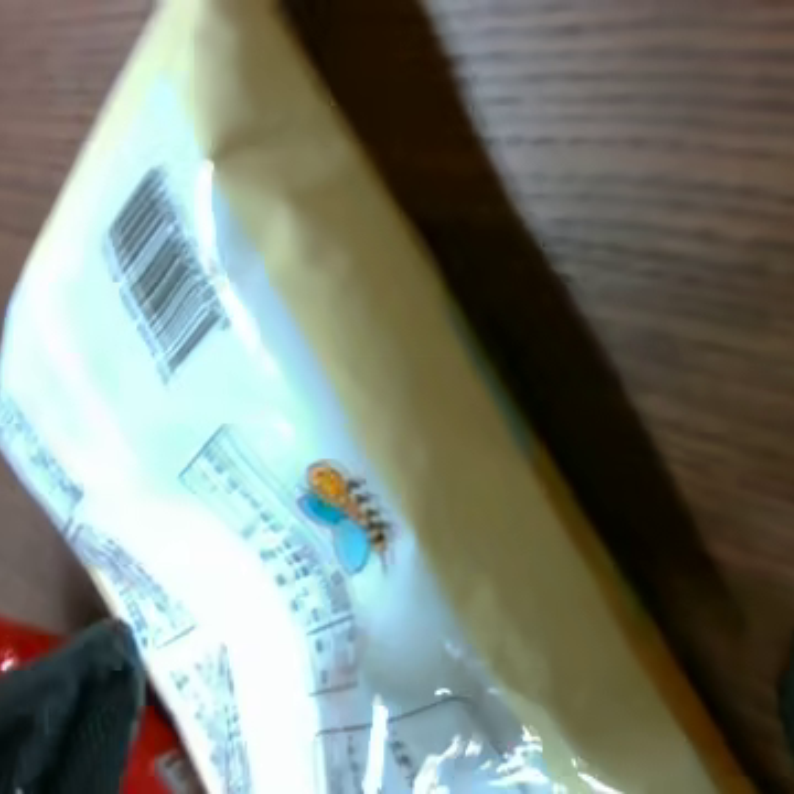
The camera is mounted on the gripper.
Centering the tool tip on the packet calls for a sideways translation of 1.6 cm left.
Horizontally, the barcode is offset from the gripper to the left.
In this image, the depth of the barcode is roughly 9.9 cm.
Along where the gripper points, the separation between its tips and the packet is 0.8 cm.
